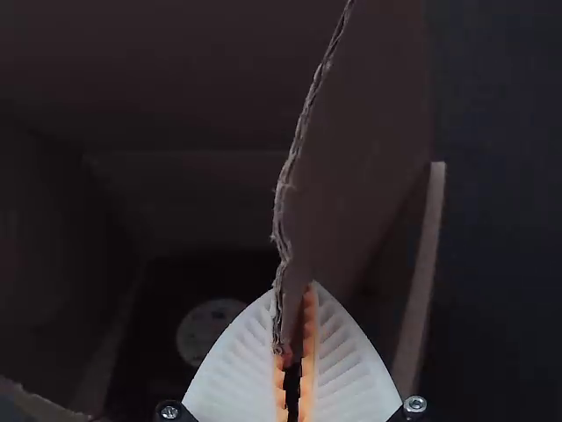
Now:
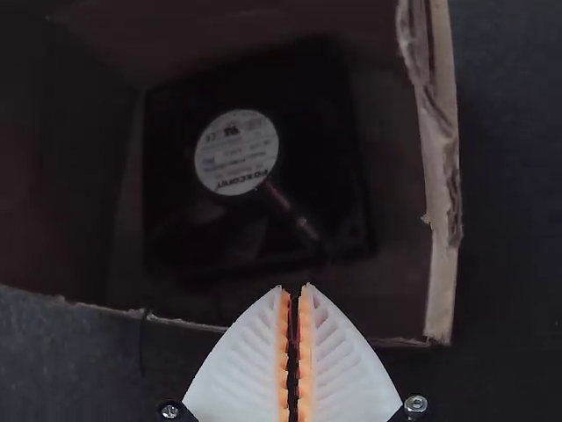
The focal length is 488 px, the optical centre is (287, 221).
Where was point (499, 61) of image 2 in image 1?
[475, 268]
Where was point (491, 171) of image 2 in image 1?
[451, 389]
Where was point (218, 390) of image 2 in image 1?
moved
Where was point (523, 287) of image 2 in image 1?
out of view
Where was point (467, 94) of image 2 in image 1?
[439, 311]
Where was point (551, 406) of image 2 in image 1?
out of view
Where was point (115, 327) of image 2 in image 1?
out of view
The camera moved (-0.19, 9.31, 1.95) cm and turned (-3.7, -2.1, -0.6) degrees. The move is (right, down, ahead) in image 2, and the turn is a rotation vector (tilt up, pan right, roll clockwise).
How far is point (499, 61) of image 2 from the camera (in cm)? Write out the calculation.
In image 1: (475, 268)
Lens distortion: too large to triangulate
Estimated depth: about 21.3 cm
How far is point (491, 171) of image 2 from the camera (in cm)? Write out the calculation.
In image 1: (451, 389)
Lens distortion: too large to triangulate
Estimated depth: about 19.8 cm
